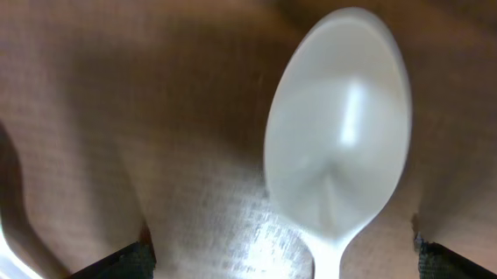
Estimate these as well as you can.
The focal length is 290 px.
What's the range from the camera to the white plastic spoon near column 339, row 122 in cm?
7.5

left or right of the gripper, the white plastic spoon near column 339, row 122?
right

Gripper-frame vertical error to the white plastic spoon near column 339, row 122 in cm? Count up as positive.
4.8

